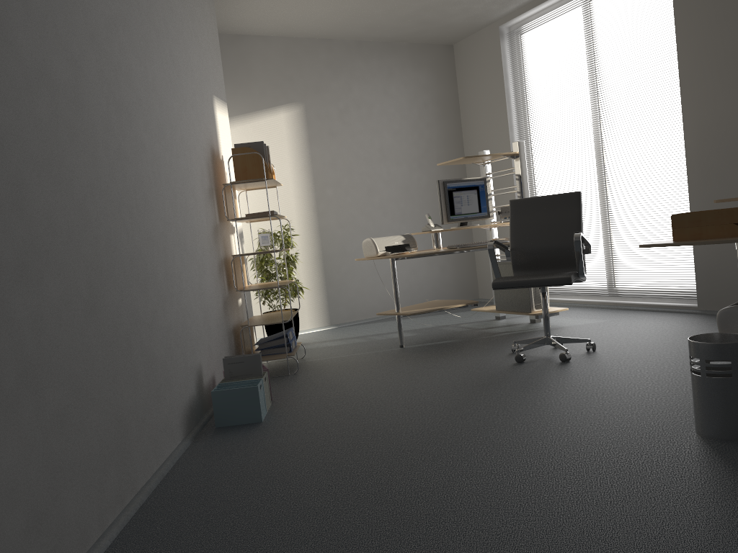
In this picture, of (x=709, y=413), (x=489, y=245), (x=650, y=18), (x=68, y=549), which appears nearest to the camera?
(x=68, y=549)

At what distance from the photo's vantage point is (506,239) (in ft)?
17.1

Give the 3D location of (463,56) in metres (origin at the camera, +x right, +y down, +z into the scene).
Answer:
(1.07, -2.49, 7.24)

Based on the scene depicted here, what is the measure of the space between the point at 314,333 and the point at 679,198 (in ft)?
11.6

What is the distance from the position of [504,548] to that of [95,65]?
2267 mm

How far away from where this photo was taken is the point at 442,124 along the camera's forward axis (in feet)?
24.0

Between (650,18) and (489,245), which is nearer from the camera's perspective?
(489,245)

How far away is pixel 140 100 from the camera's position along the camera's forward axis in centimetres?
302

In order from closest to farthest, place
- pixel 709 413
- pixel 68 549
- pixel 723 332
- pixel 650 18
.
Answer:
pixel 68 549
pixel 709 413
pixel 723 332
pixel 650 18

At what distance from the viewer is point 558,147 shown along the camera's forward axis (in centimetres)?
641

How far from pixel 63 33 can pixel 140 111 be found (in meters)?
0.78

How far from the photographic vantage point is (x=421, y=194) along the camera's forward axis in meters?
7.18

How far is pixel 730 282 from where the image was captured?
4818mm

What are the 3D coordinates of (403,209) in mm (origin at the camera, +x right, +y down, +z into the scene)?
(387, -738, 7072)

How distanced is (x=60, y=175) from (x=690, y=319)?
4.49 metres

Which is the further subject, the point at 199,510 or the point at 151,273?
the point at 151,273

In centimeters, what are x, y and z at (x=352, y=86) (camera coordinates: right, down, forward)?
(-17, -201, 677)

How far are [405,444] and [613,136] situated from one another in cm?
409

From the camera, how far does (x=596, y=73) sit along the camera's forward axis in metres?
5.73

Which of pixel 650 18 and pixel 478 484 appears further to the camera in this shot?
pixel 650 18

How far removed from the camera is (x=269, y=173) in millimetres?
4677

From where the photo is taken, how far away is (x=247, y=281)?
17.5ft

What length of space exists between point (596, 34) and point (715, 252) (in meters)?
2.21
